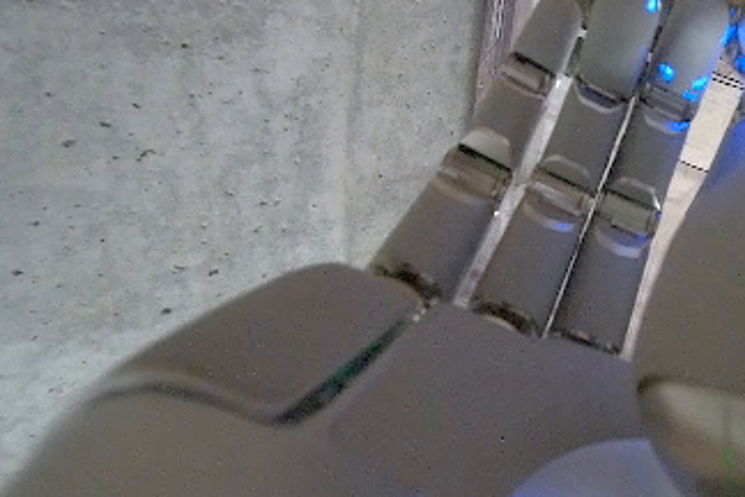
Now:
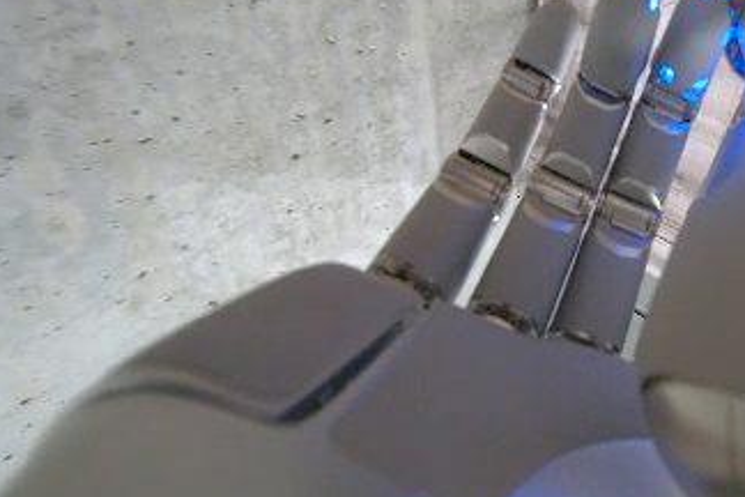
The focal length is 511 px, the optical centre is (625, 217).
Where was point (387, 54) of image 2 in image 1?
[295, 205]
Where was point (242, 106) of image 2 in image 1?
[108, 259]
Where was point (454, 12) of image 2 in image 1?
[377, 166]
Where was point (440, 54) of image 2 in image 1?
[357, 205]
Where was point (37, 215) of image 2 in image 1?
out of view
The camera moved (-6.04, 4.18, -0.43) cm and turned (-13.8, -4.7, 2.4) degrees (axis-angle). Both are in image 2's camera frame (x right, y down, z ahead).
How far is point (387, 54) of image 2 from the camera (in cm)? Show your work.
Match in image 1: (295, 205)
Lens distortion: small, but non-square pixels can throw off triangulation
Estimated depth ~ 68.6 cm
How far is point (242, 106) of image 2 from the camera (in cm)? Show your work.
Match in image 1: (108, 259)
Lens distortion: small, but non-square pixels can throw off triangulation
Estimated depth ~ 55.2 cm
